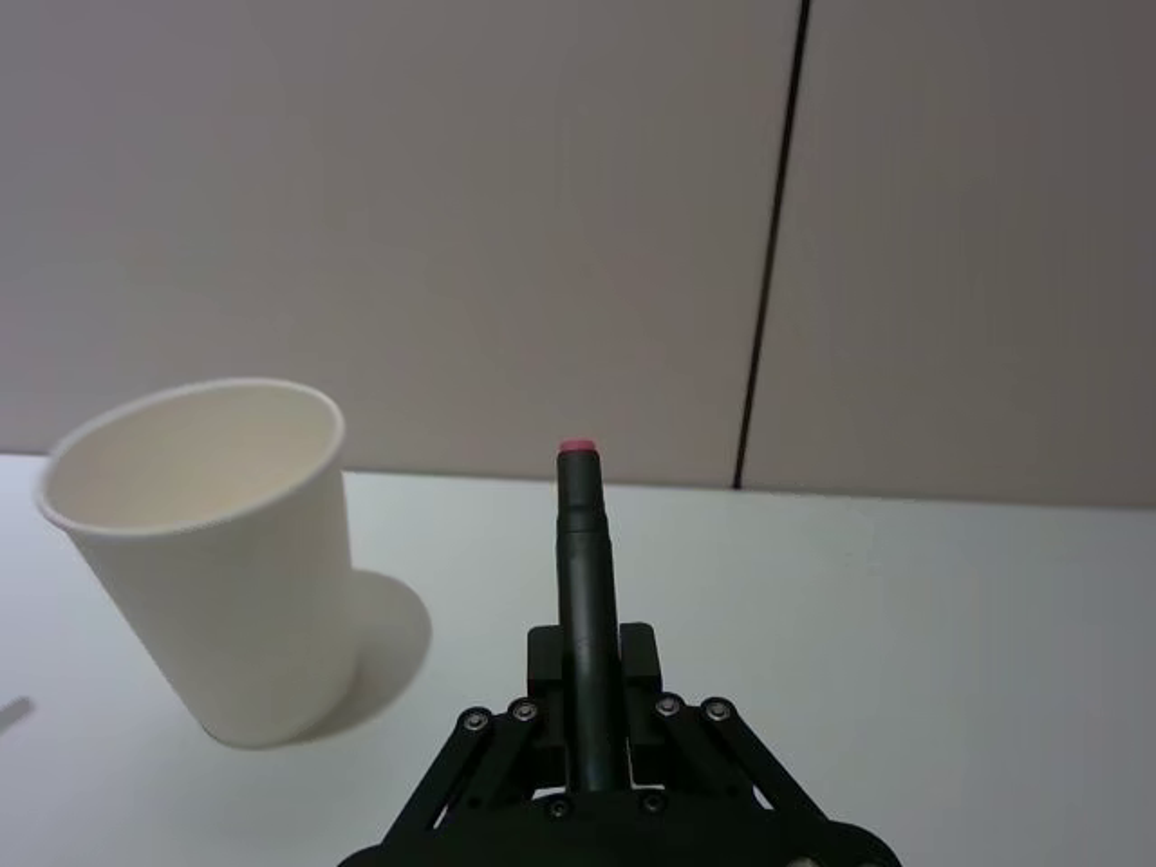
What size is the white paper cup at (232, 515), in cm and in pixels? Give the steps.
Physical span ≈ 12.9 cm
Edge pixels: (145, 399), (352, 677)
Span in the image = √((352 − 145)² + (677 − 399)²) = 347 px
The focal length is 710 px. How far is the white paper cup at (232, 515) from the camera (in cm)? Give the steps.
Distance from the camera = focal length × physical span / span in the image = 710 × 12.9 / 347 = 26.4 cm
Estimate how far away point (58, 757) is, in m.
0.263
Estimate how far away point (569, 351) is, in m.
0.355
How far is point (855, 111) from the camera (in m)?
0.280
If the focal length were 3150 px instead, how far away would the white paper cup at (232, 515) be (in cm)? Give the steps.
Distance from the camera = focal length × physical span / span in the image = 3150 × 12.9 / 347 = 117.1 cm
